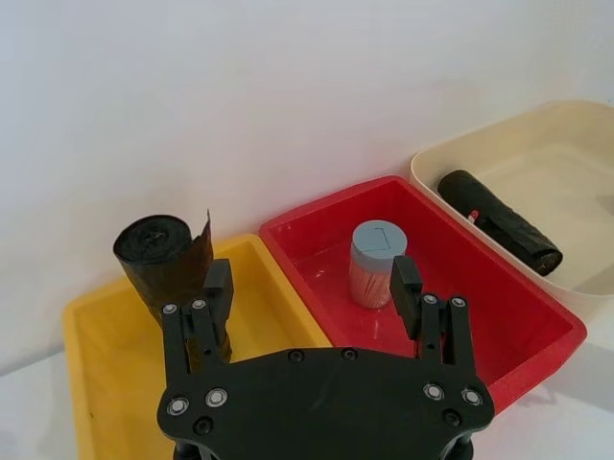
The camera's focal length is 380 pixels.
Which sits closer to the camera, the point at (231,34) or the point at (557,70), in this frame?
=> The point at (231,34).
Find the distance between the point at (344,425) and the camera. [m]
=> 0.093 m.
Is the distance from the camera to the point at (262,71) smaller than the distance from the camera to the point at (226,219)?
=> Yes.
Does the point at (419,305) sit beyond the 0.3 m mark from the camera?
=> No.
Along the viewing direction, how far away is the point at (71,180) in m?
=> 0.285 m.
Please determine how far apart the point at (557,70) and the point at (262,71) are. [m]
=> 0.434 m.
